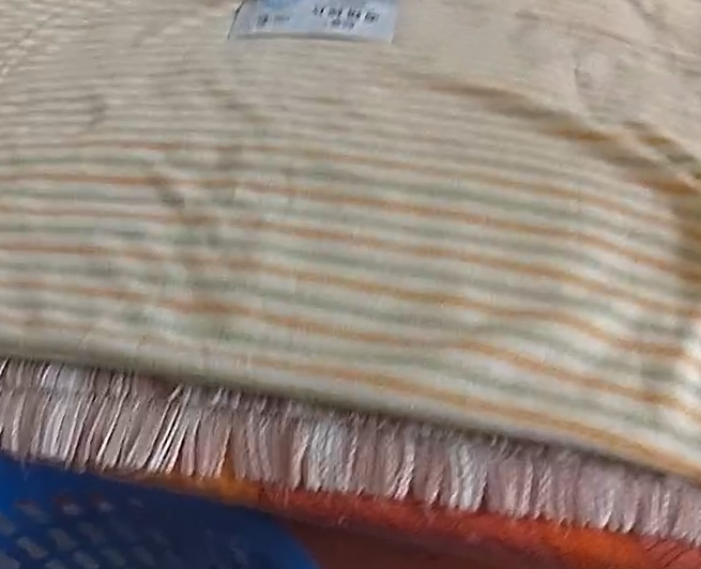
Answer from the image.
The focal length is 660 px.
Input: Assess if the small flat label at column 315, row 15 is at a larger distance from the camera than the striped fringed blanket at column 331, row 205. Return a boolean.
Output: True
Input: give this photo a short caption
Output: striped cloth with fringed edge
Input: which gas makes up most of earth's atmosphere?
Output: nitrogen
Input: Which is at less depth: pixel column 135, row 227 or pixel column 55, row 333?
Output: Pixel column 55, row 333
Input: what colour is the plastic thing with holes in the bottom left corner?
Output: it's blue.
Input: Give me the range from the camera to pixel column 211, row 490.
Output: Roughly 17.3 centimeters
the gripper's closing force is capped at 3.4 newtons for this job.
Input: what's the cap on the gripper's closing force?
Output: it's capped at 3.4 newtons.
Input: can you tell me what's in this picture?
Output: it's a close-up of striped beige fabric with a pale label near the top, a fringe along the lower edge, and some blue plastic and reddish-orange material below.
